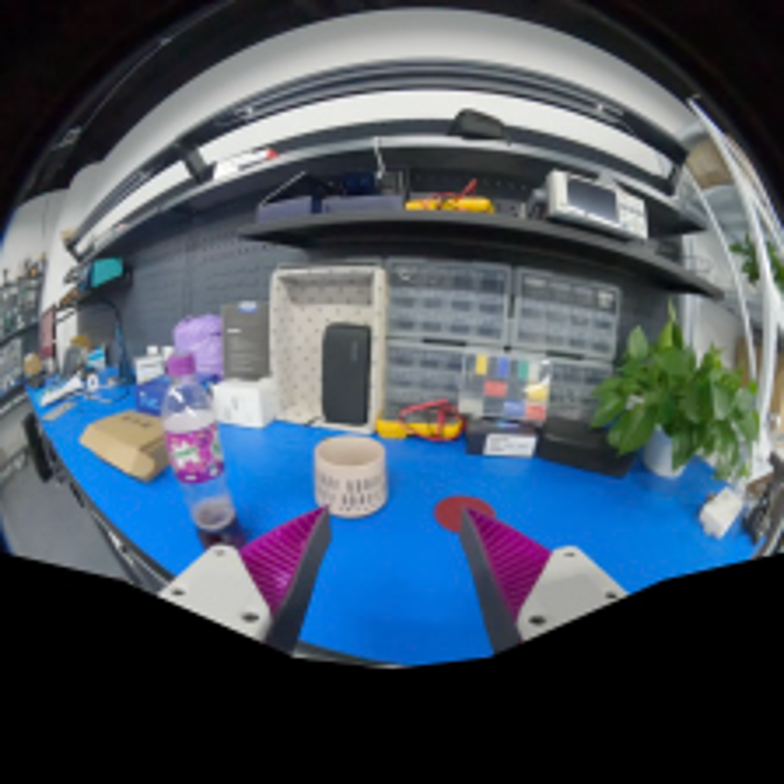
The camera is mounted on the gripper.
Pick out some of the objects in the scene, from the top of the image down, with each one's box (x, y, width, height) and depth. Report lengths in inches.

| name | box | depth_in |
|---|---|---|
| clear plastic organizer | [388, 259, 123, 87] | 24.9 |
| beige fabric storage box | [270, 266, 118, 168] | 26.9 |
| clear plastic organizer | [511, 270, 109, 90] | 23.5 |
| purple plastic bag | [175, 315, 49, 63] | 27.7 |
| black power bank | [322, 322, 49, 105] | 24.1 |
| clear plastic organizer | [385, 340, 81, 80] | 27.4 |
| clear plastic organizer | [458, 350, 95, 74] | 23.9 |
| plastic drink bottle | [161, 354, 84, 192] | 9.2 |
| white small box | [133, 357, 31, 28] | 33.6 |
| clear plastic organizer | [550, 360, 62, 60] | 24.9 |
| white small box | [214, 378, 66, 49] | 25.1 |
| beige ceramic cup | [315, 438, 73, 80] | 14.2 |
| red round coaster | [434, 497, 60, 35] | 15.8 |

